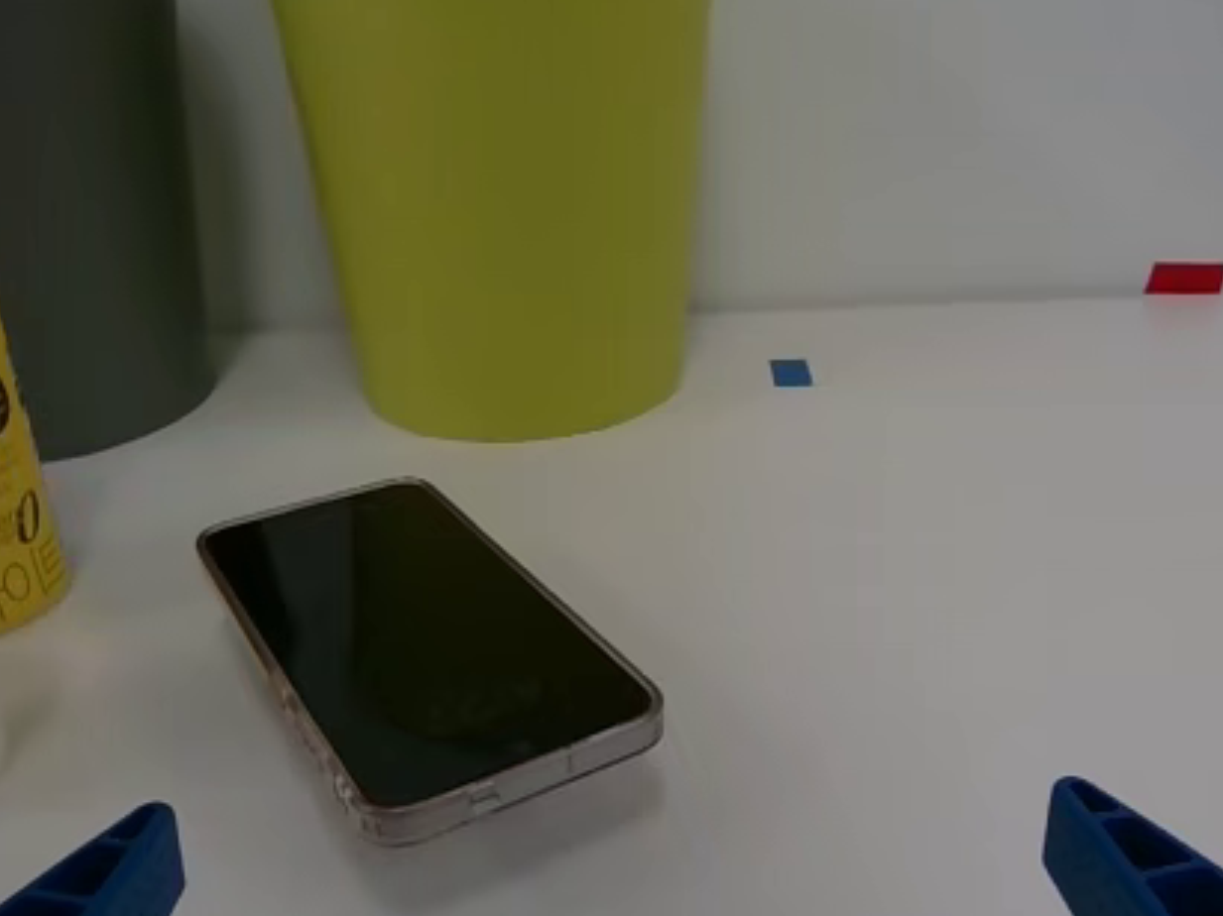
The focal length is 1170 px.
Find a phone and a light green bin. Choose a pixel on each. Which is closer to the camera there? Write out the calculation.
Phone: pixel (418, 667), depth ~ 30.2 cm
Light green bin: pixel (501, 132), depth ~ 45.7 cm
Comparison: 30.2 < 45.7
Answer: phone
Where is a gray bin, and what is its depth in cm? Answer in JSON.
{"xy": [52, 63], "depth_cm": 45.7}
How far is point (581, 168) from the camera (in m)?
0.473
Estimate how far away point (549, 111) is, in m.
0.456
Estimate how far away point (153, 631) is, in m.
0.392
